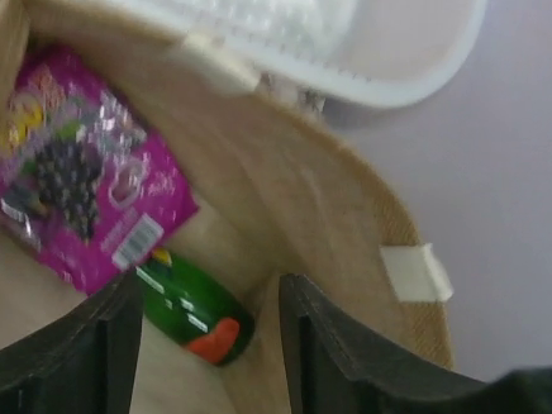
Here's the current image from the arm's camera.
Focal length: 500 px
The depth of point (293, 342) is 12 cm.
As the crow flies, point (408, 12) to point (405, 282) is 27 cm.
Behind point (336, 243), at a greater camera distance, sits point (490, 58), by 5 cm.
The segment joining point (336, 243) and point (391, 80) has a length of 14 cm.
